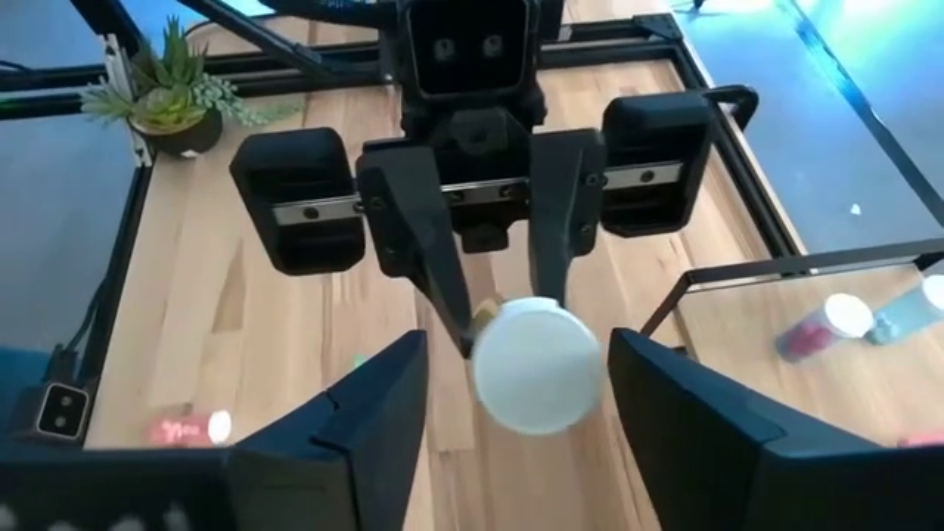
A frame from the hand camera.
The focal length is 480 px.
If the lens is focused on the white cap at column 536, row 348, should I tell the photographer to turn the focus nearer or farther to sharpen the blue bottle at column 912, row 311?
Answer:
farther
Would it be wrong to say the blue bottle at column 912, row 311 is in the right half of the picture?
Answer:
no
To start with the leftmost of the two items in the image, which should the arm pick up, the blue bottle at column 912, row 311 or the white cap at column 536, row 348?
Answer:
the white cap
Of the statements the white cap at column 536, row 348 is nearer or the blue bottle at column 912, row 311 is nearer, regarding closeness to the lens, which one is an error?
Answer:
the blue bottle is nearer
